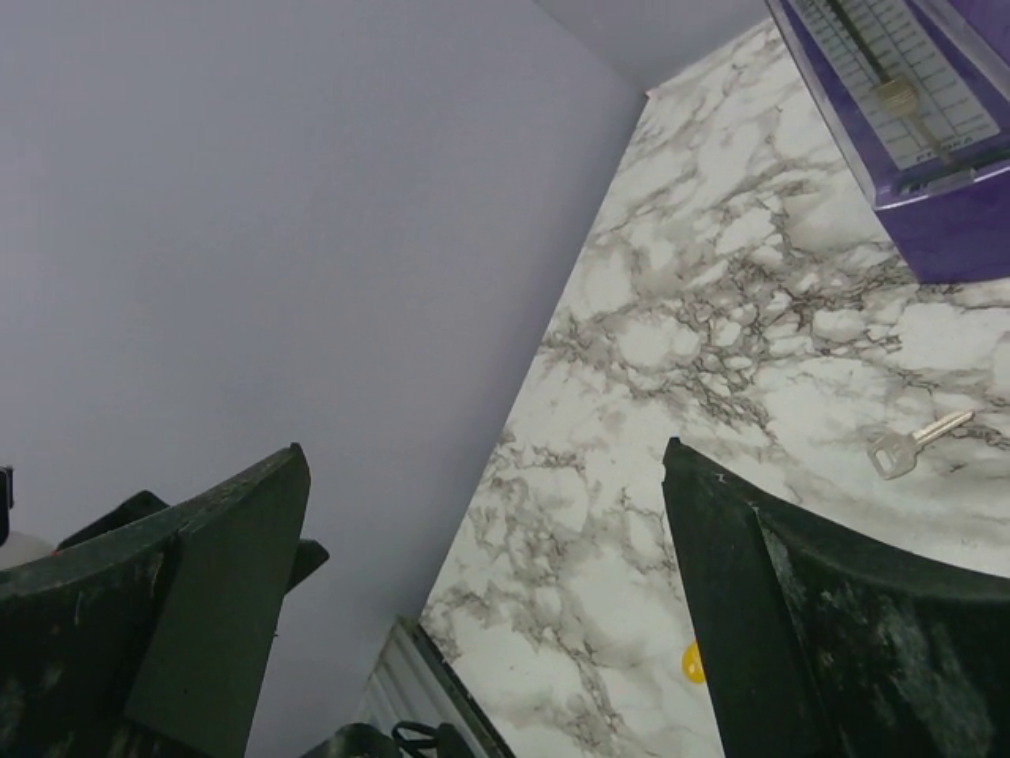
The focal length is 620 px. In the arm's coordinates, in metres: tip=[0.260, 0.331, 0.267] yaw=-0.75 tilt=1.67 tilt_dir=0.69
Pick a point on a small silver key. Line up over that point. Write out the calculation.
Small silver key: pixel (892, 454)
Going straight down, the gripper lands at: (997, 715)
Offset right in the image ≈ 0.022 m (as if seen from straight overhead; perspective puts the point's pixel left of the landing spot)
Offset up in the image ≈ 0.123 m
Image right, in the arm's axes = (cos(yaw), sin(yaw)) = (cos(-0.75), sin(-0.75)) = (0.732, -0.682)
Image up, in the arm's axes = (-sin(yaw), cos(yaw)) = (0.682, 0.732)
Move = offset right × image right + offset up × image up = 0.022 × (0.732, -0.682) + 0.123 × (0.682, 0.732) = (0.100, 0.075) m
Target = tip + move = (0.260, 0.331) + (0.100, 0.075) = (0.360, 0.406) m
Distance to move = √(0.100² + 0.075²) = 0.125 m
Lined up to begin with (within 0.02 m)? 0.125 ≥ 0.02, so no
